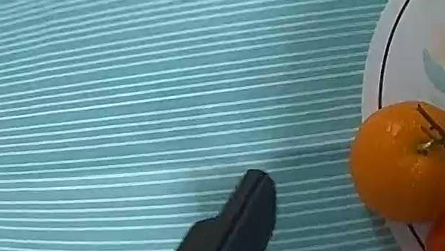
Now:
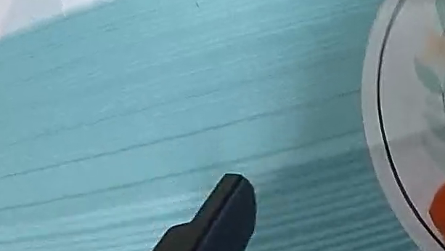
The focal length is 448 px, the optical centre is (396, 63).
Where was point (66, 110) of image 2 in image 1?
[46, 63]
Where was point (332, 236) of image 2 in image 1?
[314, 233]
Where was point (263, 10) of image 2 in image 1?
out of view
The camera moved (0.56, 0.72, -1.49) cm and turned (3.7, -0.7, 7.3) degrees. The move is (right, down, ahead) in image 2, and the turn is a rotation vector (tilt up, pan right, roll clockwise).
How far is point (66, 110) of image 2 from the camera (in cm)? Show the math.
In image 1: (46, 63)
Lens distortion: too large to triangulate
Depth ≈ 17.4 cm
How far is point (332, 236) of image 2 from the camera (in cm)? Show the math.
In image 1: (314, 233)
Lens distortion: too large to triangulate
Depth ≈ 16.0 cm
